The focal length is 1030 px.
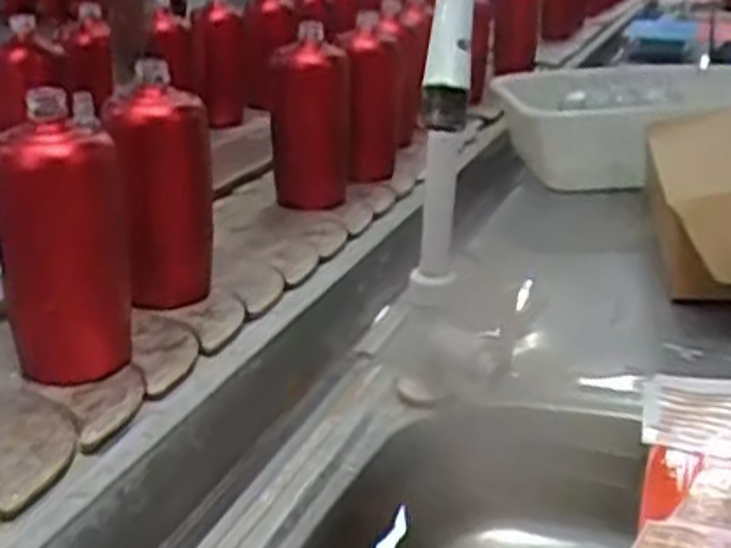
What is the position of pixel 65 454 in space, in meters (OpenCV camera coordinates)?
(-0.176, 0.106, 0.603)

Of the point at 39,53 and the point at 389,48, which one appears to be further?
the point at 389,48

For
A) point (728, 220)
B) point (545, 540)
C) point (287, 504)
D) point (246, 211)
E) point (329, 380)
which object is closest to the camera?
point (287, 504)

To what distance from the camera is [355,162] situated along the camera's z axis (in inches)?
44.23

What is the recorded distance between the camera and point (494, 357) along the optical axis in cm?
71.4

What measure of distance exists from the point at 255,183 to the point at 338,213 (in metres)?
0.12

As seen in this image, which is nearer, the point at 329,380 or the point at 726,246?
the point at 329,380

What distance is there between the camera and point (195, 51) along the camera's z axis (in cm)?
135.5

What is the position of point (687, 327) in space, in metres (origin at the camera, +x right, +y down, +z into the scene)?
(0.273, 0.045, 0.864)

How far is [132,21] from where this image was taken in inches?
37.57

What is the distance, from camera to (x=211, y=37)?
4.489 ft

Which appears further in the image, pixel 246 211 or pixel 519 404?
pixel 246 211

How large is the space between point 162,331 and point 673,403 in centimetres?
37.7

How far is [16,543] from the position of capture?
50.0 centimetres

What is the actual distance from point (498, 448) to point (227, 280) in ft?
0.95

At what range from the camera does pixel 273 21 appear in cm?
145.9

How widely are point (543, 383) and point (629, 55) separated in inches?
67.65

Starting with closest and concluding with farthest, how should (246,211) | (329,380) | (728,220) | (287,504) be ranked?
(287,504)
(329,380)
(728,220)
(246,211)

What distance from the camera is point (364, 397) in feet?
2.40

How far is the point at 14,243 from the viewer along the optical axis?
2.195 ft

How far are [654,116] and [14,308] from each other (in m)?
0.86

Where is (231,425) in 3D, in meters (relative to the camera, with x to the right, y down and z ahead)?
(-0.088, 0.099, 0.672)

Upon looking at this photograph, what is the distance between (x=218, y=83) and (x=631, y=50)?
1.25 metres
